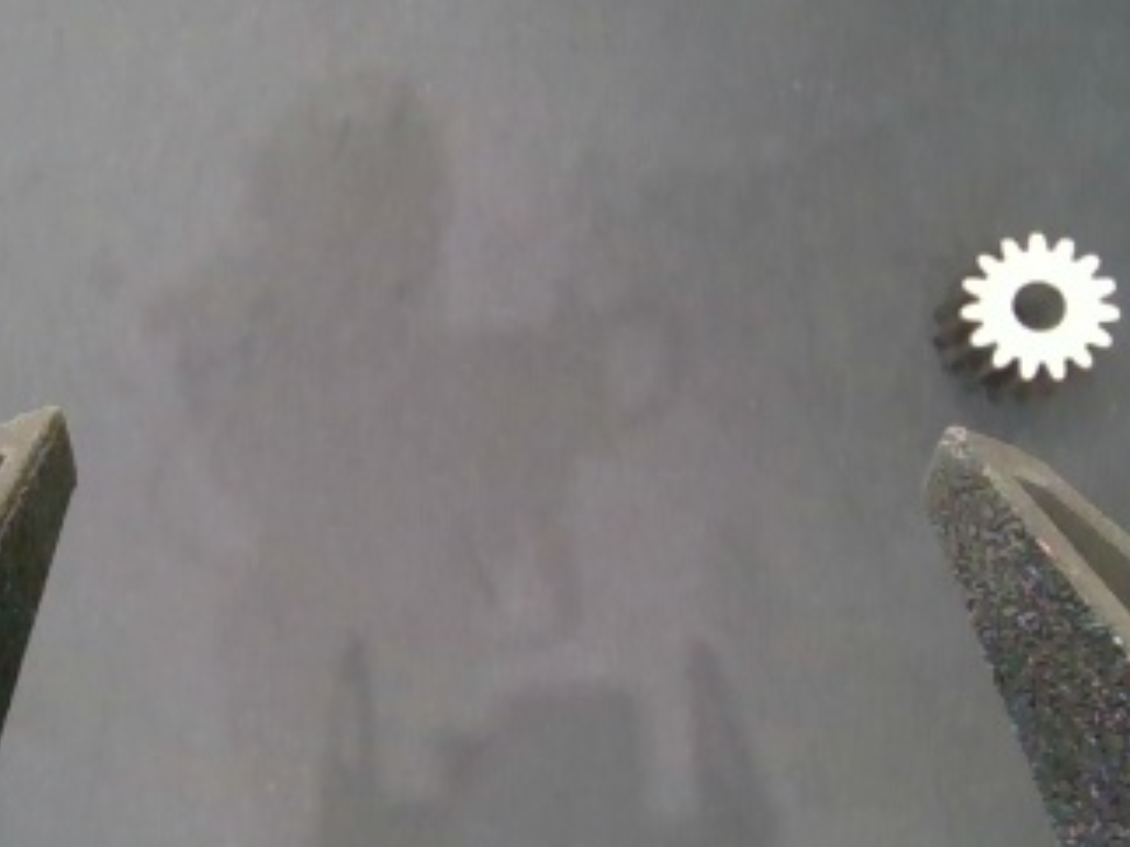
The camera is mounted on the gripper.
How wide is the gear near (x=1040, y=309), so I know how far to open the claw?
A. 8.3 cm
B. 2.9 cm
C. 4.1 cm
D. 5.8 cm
C
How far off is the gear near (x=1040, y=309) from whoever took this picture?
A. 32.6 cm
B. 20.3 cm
A
